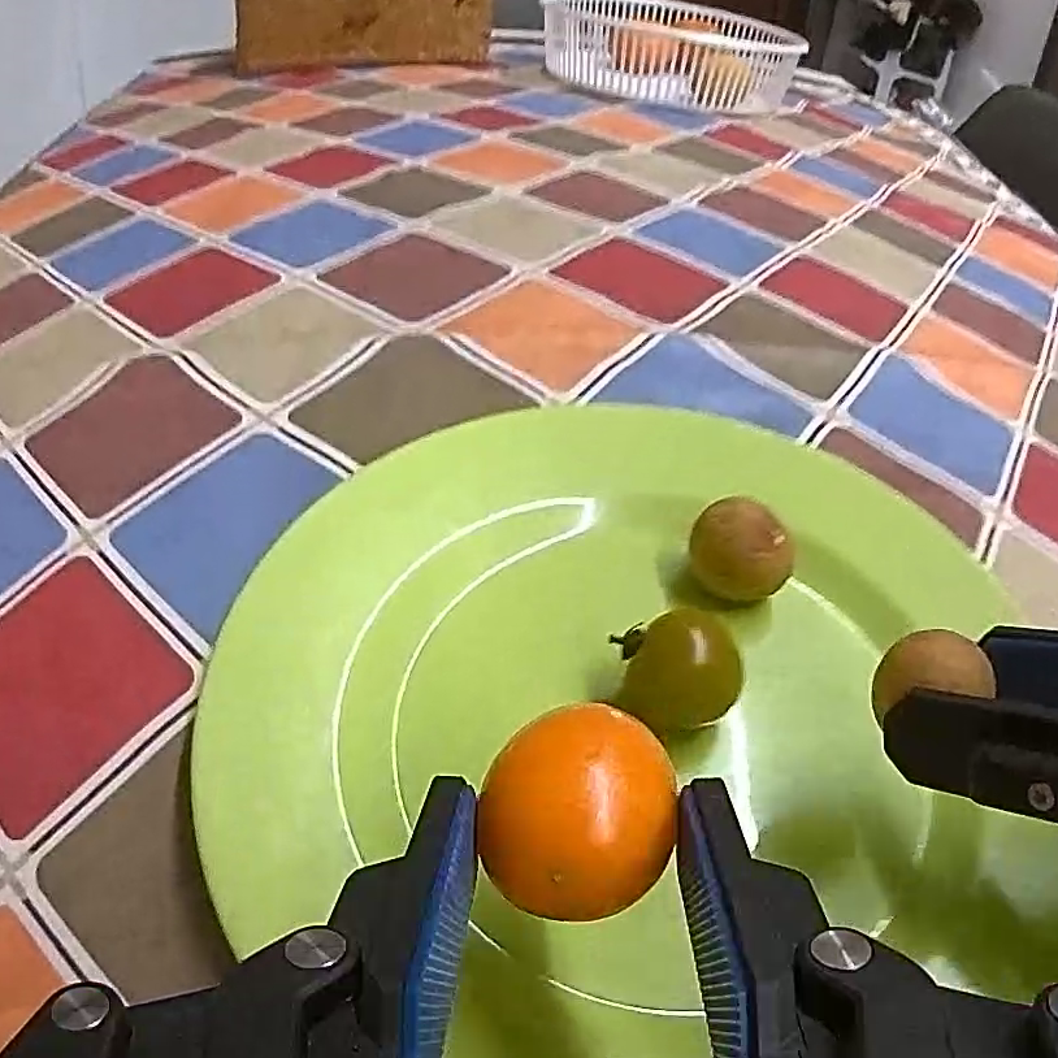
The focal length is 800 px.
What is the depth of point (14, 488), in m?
0.23
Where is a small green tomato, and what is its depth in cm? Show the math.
Pixel: (684, 667)
Edge pixels: (638, 641), (731, 707)
Apparent span = sqrt((731 - 638)^2 + (707 - 641)^2) = 114 px
Real span: about 2.7 cm
Distance = focal length * real span / apparent span = 800 * 2.7 / 114 = 18.9 cm
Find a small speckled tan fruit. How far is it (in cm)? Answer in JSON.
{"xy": [931, 671], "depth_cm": 14.3}
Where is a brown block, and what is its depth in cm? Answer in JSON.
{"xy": [365, 17], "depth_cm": 59.4}
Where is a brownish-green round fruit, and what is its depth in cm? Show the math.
Pixel: (742, 550)
Edge pixels: (699, 514), (777, 591)
Apparent span = sqrt((777 - 699)^2 + (591 - 514)^2) = 110 px
Real span: about 2.9 cm
Distance = focal length * real span / apparent span = 800 * 2.9 / 110 = 21.1 cm
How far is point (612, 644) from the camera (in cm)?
20.7
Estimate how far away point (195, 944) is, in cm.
14.6
